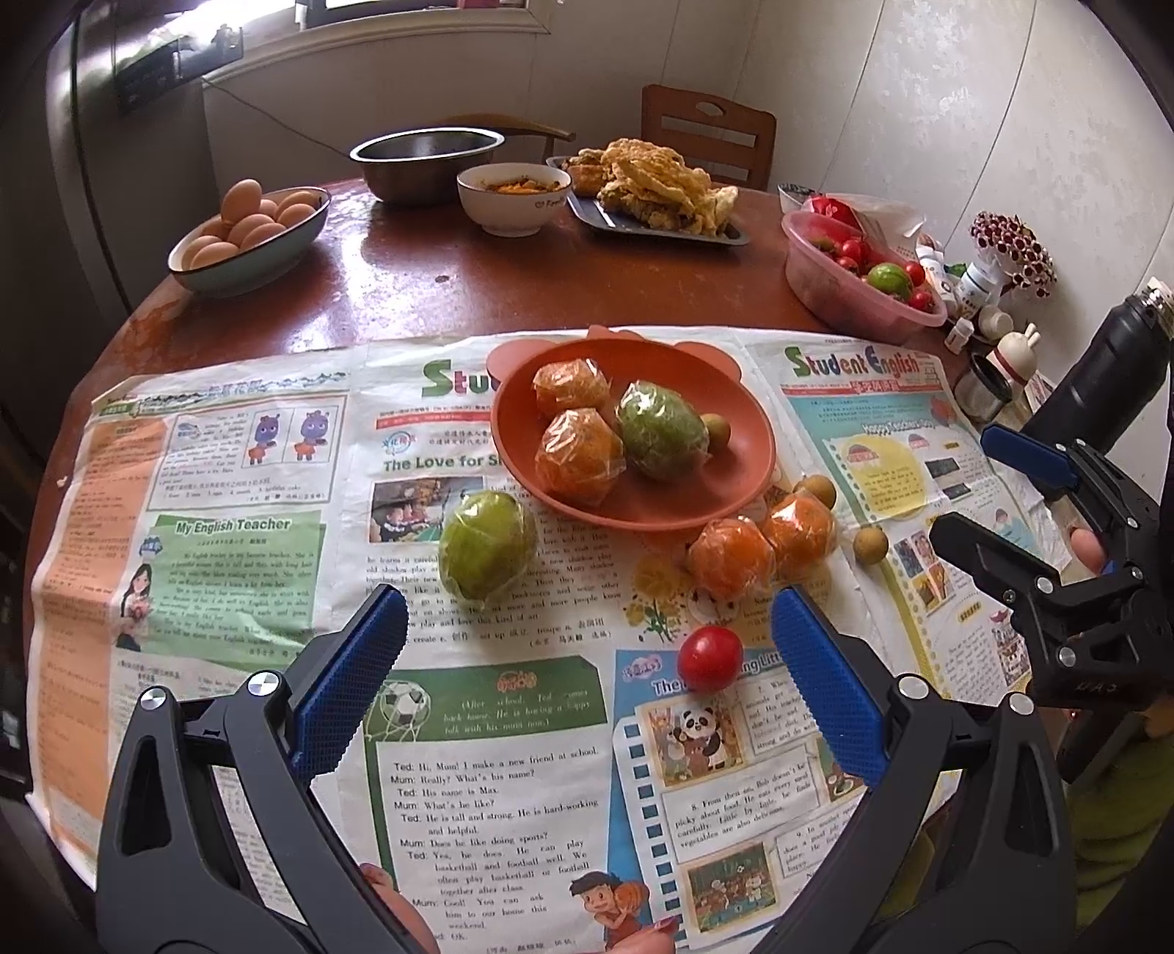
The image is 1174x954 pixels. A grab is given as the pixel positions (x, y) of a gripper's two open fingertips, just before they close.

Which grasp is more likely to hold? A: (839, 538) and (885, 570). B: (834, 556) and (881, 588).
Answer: A

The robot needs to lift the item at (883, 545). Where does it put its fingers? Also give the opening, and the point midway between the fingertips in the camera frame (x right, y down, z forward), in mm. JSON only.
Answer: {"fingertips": [[847, 524], [879, 579]], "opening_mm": 40, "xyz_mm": [167, 49, 233]}

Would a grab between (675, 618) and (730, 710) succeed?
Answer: Yes

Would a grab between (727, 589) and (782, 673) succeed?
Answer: No

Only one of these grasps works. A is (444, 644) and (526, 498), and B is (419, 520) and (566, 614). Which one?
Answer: B

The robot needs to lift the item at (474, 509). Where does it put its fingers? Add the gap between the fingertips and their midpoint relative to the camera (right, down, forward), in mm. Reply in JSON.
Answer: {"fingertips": [[420, 572], [560, 558]], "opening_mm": 64, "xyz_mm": [-43, 43, 196]}

